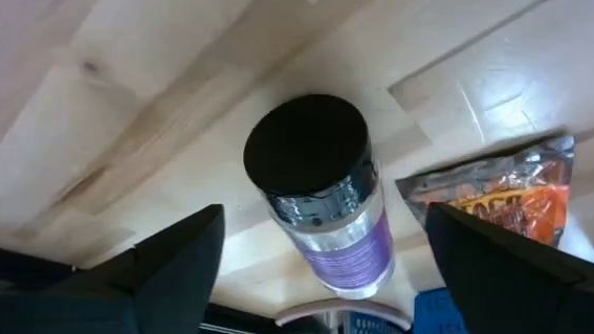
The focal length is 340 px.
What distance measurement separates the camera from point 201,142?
0.501 feet

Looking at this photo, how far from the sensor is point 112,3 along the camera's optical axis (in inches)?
4.04

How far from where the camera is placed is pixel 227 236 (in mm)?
226

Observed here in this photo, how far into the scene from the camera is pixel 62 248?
9.42 inches

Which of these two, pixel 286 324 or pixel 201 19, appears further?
pixel 286 324

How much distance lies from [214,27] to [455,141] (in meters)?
0.113

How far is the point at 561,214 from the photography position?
7.21 inches

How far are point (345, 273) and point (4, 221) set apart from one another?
0.209 meters

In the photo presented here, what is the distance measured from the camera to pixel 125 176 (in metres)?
0.173

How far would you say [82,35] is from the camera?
0.364ft

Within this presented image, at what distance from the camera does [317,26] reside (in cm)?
10.9

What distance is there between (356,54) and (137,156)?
4.32 inches

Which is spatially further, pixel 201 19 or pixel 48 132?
pixel 48 132

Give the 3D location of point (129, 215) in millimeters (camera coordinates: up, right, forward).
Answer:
(-29, -100, 203)

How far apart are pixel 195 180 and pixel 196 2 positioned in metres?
0.095

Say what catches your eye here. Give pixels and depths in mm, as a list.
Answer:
- crumpled orange packet (503,196): 174 mm
- purple-labelled jar (320,191): 103 mm

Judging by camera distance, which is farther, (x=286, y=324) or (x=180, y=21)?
(x=286, y=324)

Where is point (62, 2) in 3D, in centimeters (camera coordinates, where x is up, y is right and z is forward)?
(5.0, -7.1, 10.2)
